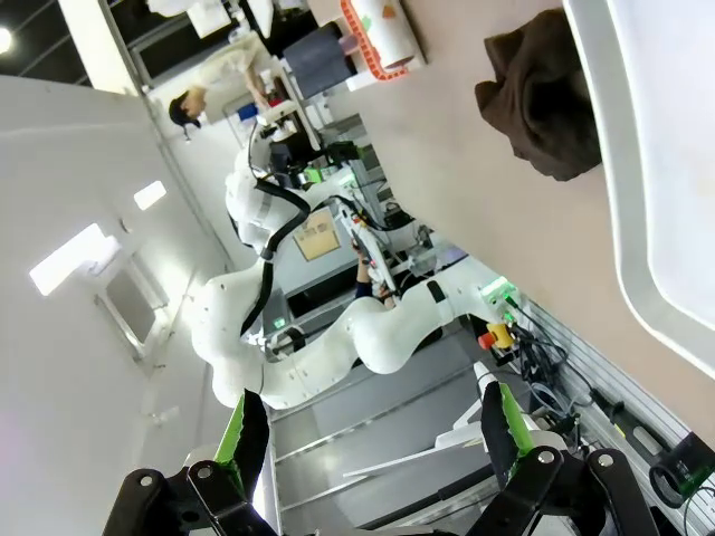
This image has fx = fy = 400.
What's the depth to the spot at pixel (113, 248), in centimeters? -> It's 291.6 cm away.
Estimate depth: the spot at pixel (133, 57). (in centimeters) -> The spot at pixel (133, 57) sits about 475.6 cm away.
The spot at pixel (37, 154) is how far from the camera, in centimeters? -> About 221.6 cm from the camera.
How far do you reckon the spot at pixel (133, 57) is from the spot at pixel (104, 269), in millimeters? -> Looks like 4058 mm.
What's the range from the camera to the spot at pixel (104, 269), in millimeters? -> Somewhere near 2664 mm.
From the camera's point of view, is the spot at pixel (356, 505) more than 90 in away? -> yes
